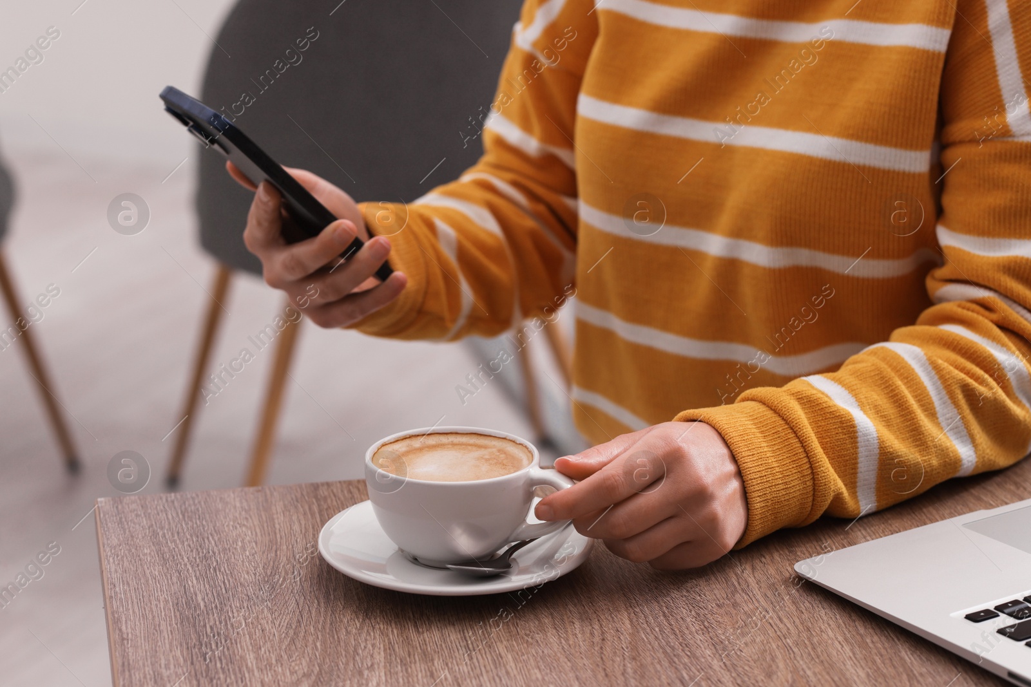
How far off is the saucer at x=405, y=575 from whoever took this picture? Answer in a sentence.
Its depth is about 697 millimetres.
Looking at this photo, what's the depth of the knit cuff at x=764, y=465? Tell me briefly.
738 millimetres from the camera.
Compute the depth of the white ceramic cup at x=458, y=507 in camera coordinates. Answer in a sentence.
It's about 693 millimetres away.
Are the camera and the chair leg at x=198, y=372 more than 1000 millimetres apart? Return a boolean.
true
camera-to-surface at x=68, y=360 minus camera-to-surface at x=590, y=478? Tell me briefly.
About 1498 millimetres further away.
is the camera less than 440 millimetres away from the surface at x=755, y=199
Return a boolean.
false
